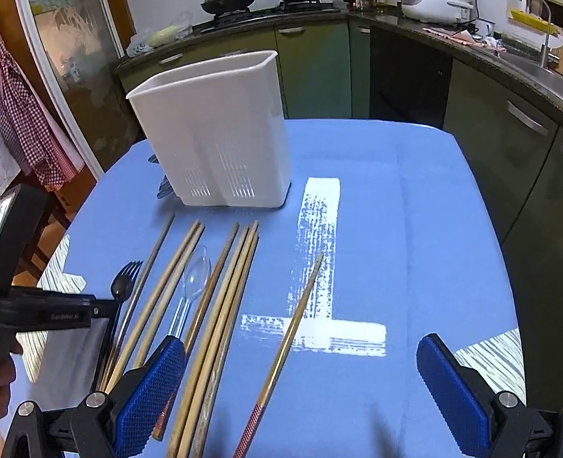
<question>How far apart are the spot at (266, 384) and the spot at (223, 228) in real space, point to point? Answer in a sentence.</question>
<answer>The Euclidean distance from the spot at (266, 384) to the spot at (223, 228) measures 17.5 centimeters.</answer>
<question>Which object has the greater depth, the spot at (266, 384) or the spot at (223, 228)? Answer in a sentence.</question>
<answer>Between the spot at (266, 384) and the spot at (223, 228), the one lying at greater depth is the spot at (223, 228).</answer>
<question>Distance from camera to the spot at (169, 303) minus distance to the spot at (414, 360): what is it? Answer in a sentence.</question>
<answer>The depth of the spot at (169, 303) minus the depth of the spot at (414, 360) comes out to 7.2 centimeters.</answer>
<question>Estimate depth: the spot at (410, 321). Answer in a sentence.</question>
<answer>Along the camera's viewing axis, the spot at (410, 321) is 20.6 centimeters out.</answer>
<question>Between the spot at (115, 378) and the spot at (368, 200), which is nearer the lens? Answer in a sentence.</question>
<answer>The spot at (368, 200) and the spot at (115, 378) differ in depth, and the closer of them is the spot at (115, 378).</answer>
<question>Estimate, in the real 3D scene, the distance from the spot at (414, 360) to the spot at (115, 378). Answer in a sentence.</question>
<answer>distance from the spot at (414, 360) to the spot at (115, 378) is roughly 26.3 centimeters</answer>
